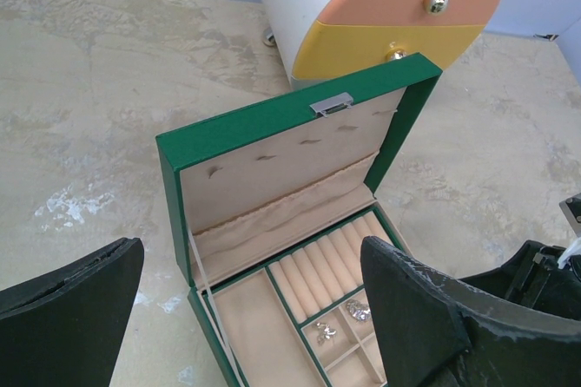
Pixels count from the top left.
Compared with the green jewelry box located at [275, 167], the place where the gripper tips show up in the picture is lower.
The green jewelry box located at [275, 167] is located 15.6 cm from the end effector's fingertips.
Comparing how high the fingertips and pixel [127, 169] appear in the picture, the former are lower.
